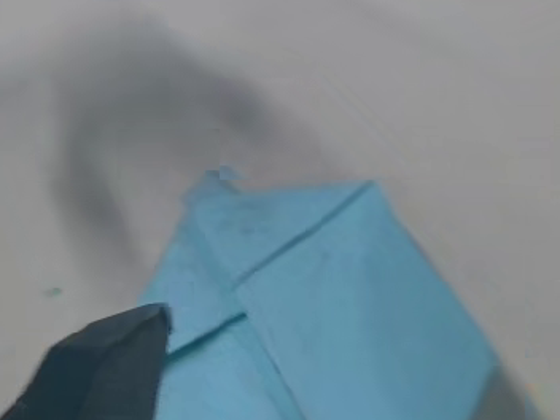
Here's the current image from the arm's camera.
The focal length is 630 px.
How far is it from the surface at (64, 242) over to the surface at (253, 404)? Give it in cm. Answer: approx 11.7 centimeters
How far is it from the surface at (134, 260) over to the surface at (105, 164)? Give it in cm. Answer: approx 6.8 centimeters
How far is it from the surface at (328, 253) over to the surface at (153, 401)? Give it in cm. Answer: approx 8.2 centimeters
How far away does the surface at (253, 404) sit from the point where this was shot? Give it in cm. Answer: Somewhere near 15.9 centimeters.
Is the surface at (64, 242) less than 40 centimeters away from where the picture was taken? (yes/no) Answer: Yes.
